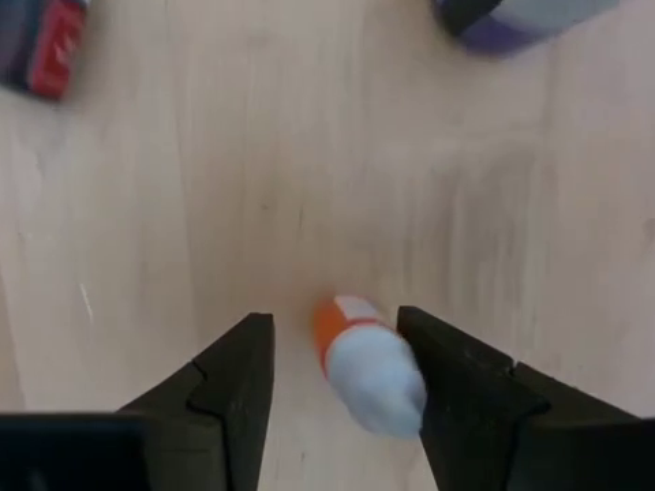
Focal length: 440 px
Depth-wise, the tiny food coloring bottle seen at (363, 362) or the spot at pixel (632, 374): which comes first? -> The tiny food coloring bottle seen at (363, 362)
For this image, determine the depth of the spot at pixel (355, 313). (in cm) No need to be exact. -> 10 cm
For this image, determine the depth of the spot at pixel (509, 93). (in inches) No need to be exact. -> 4 in
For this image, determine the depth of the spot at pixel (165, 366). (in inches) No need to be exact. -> 4 in
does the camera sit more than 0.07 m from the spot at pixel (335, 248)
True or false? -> True
